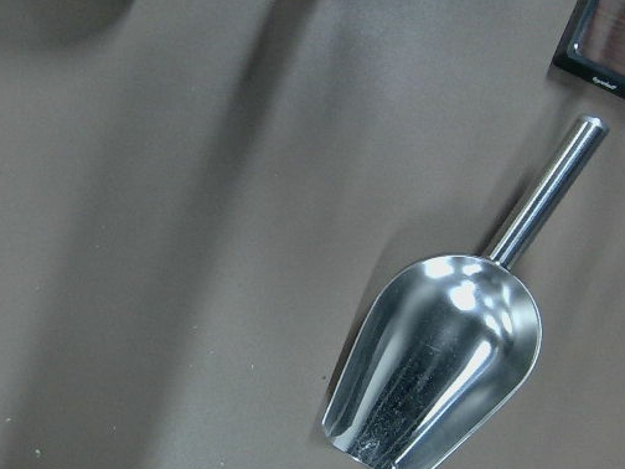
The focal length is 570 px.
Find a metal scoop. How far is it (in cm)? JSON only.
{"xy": [449, 338], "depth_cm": 34.1}
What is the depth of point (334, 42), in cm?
35.6
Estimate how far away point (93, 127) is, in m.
0.350
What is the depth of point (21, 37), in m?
0.347
